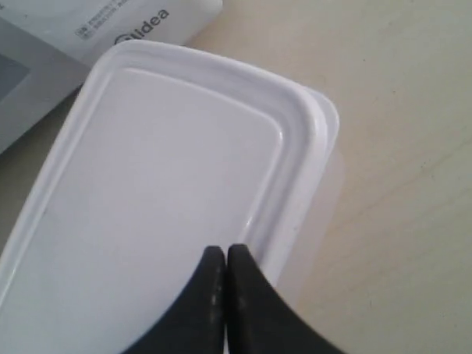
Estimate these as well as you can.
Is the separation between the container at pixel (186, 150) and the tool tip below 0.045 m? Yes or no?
no

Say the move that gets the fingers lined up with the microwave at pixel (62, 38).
0.080 m to the left / 0.066 m up

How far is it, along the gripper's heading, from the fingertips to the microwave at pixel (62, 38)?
about 0.103 m

